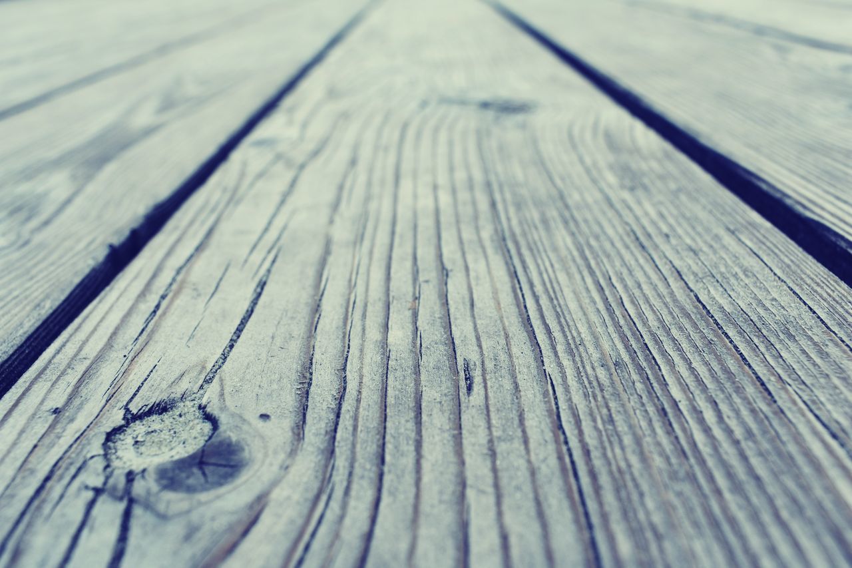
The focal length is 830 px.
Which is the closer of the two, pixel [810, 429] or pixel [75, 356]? Pixel [810, 429]
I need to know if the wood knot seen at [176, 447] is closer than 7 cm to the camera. No
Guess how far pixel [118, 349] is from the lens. Approximately 12.5 cm
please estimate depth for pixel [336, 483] Approximately 9.9 cm
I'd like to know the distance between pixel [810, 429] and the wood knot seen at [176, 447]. Approximately 7.9 cm
